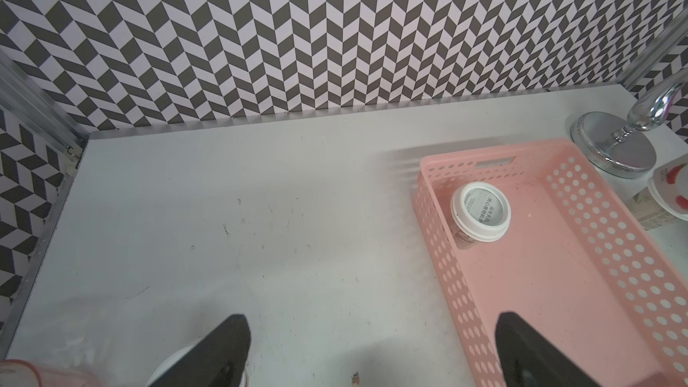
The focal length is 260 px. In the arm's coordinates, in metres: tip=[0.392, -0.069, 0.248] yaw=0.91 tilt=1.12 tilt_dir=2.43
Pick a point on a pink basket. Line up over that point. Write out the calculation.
Pink basket: at (576, 269)
Going straight down, the gripper lands at: (335, 358)
Error right in the picture ≈ 0.339 m
Error up in the picture ≈ 0.101 m
Picture right, in the arm's axes = (cos(yaw), sin(yaw)) = (cos(0.91), sin(0.91)) = (0.614, 0.790)
Picture up, in the arm's axes = (-sin(yaw), cos(yaw)) = (-0.790, 0.614)
Move = error right × picture right + error up × picture up = 0.339 × (0.614, 0.790) + 0.101 × (-0.790, 0.614) = (0.128, 0.330) m
Target = tip + move = (0.392, -0.069) + (0.128, 0.330) = (0.520, 0.261) m
Distance to move = √(0.128² + 0.330²) = 0.354 m
Lined up to begin with (within 0.02 m)? 0.354 ≥ 0.02, so no
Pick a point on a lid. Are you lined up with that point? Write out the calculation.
Lid: at (479, 203)
Going straight down, the gripper lands at: (335, 358)
Error right in the picture ≈ 0.171 m
Error up in the picture ≈ 0.150 m
Picture right, in the arm's axes = (cos(yaw), sin(yaw)) = (cos(0.91), sin(0.91)) = (0.614, 0.790)
Picture up, in the arm's axes = (-sin(yaw), cos(yaw)) = (-0.790, 0.614)
Move = error right × picture right + error up × picture up = 0.171 × (0.614, 0.790) + 0.150 × (-0.790, 0.614) = (-0.014, 0.227) m
Target = tip + move = (0.392, -0.069) + (-0.014, 0.227) = (0.378, 0.158) m
Distance to move = √((-0.014)² + 0.227²) = 0.227 m
Lined up (within 0.02 m)? 0.227 ≥ 0.02, so no
